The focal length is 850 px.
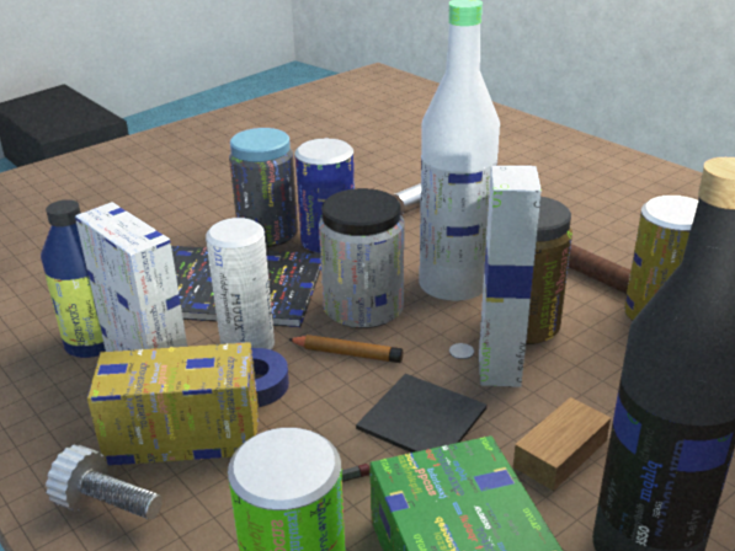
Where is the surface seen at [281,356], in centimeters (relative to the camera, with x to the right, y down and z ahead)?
(-8.1, 7.6, 79.6)

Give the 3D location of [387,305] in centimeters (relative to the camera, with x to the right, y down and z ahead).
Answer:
(2.0, 3.0, 85.2)

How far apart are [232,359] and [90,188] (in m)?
0.567

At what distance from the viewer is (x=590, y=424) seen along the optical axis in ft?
2.297

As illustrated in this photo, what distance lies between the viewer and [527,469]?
2.242 feet

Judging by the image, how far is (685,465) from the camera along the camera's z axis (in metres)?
0.532

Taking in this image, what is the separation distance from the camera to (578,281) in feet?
3.067

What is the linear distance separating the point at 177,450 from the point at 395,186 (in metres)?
0.556

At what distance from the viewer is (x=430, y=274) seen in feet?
2.964

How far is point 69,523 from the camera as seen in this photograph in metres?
0.649

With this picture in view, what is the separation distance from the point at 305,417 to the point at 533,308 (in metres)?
0.239

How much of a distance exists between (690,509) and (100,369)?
0.457m

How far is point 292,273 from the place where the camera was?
939 millimetres

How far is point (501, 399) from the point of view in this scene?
0.768m
